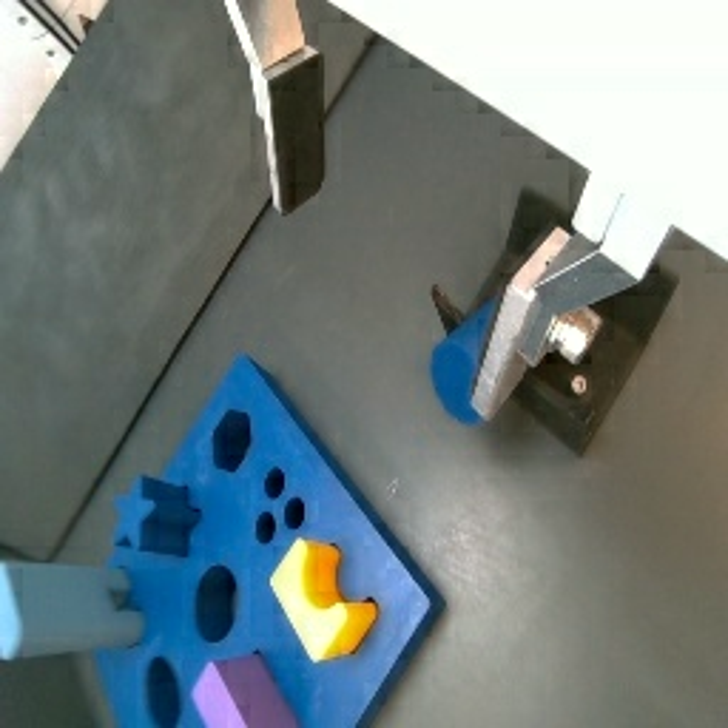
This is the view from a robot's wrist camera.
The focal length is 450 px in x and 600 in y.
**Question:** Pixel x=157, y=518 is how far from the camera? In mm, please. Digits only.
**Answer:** 338

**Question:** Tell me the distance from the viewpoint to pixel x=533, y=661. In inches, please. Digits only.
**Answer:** 11.7

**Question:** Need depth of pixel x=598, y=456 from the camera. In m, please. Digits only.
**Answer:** 0.314

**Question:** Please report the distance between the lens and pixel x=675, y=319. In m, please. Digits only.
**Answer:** 0.317

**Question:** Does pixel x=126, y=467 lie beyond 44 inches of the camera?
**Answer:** no

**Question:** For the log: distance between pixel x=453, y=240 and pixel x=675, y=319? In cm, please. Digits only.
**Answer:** 17.7

